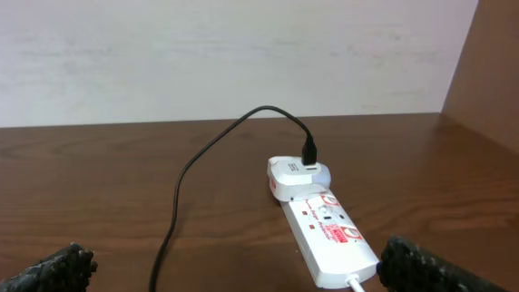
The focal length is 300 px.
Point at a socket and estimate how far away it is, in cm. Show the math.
Pixel: (328, 233)
Endpoints: (301, 251), (355, 226)
Span in the image = √((355 - 301)² + (251 - 226)²) = 60 px
Actual span ≈ 6.4 cm
Distance from the camera = focal length · actual span / span in the image = 300 · 6.4 / 60 = 32.0 cm
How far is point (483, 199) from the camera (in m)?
0.401
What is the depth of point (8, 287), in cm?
7.0
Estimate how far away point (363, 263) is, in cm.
27.4
